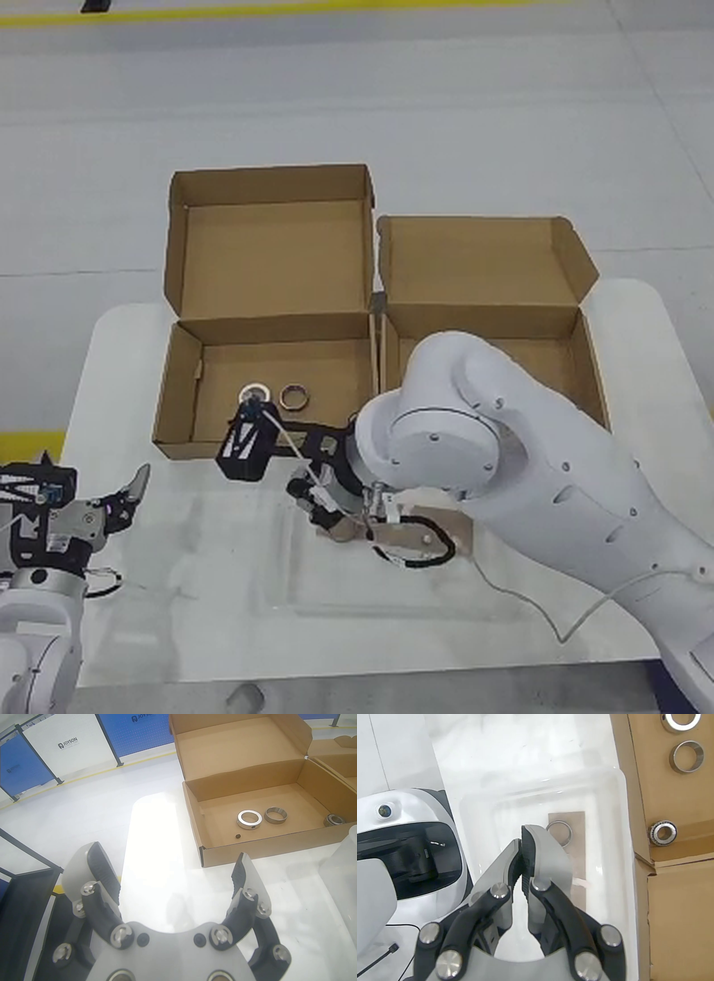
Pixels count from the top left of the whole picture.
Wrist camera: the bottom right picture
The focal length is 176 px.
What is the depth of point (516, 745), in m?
0.295
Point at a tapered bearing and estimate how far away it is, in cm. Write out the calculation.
Position in the image: (663, 833)
Opposite edges: (663, 820), (663, 846)
Span in pixels = 846 - 820 = 26 px
True span: about 4.2 cm
Depth = focal length * true span / span in pixels = 176 * 4.2 / 26 = 28.4 cm
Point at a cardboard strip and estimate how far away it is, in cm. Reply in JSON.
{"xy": [578, 875], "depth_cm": 32.4}
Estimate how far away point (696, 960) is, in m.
0.321
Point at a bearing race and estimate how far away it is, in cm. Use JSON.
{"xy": [688, 756], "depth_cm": 26.2}
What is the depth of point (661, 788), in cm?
27.8
